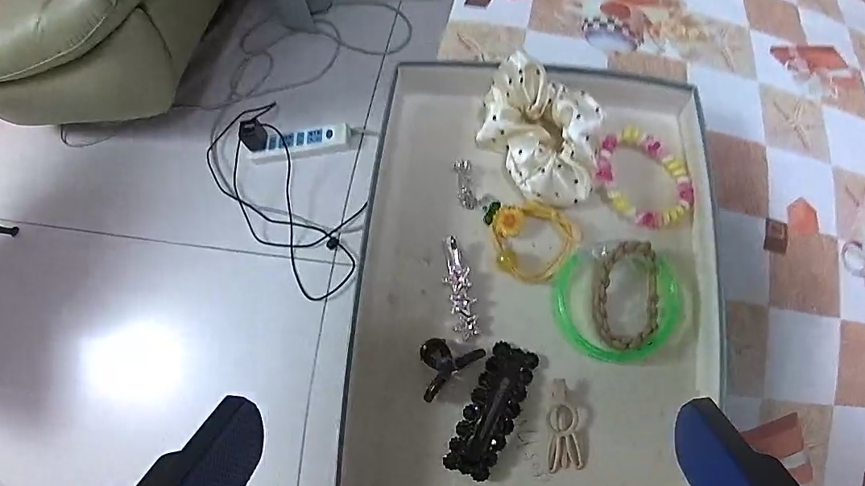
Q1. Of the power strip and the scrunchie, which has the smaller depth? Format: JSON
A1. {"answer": "scrunchie"}

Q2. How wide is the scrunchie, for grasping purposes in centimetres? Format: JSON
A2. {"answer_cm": 8.5}

